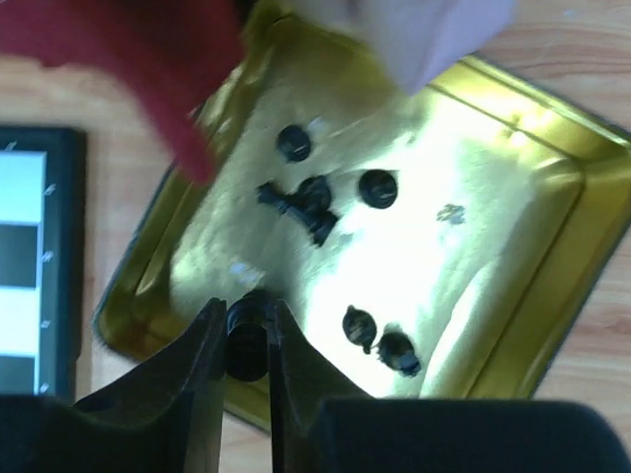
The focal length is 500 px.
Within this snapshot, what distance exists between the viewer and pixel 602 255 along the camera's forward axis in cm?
20.4

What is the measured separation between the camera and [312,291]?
247 millimetres

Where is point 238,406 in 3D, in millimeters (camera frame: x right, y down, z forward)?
(-32, 70, 202)

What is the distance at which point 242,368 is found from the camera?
0.422 ft

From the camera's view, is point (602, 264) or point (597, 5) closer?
point (602, 264)

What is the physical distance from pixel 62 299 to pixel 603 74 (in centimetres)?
28.2

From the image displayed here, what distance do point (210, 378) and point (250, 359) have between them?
37mm

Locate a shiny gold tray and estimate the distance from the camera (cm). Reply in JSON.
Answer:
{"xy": [617, 166], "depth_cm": 22.2}

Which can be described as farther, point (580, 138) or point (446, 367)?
point (446, 367)

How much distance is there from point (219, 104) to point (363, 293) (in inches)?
4.54

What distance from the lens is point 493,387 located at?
9.28 inches

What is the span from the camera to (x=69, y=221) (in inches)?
8.93

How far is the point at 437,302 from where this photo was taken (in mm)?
250

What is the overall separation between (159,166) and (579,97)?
0.208 meters

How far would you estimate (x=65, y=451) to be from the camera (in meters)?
0.036

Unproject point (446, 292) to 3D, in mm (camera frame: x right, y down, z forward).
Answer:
(63, 27, 250)

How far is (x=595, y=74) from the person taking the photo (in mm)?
255

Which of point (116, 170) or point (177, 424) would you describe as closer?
point (177, 424)
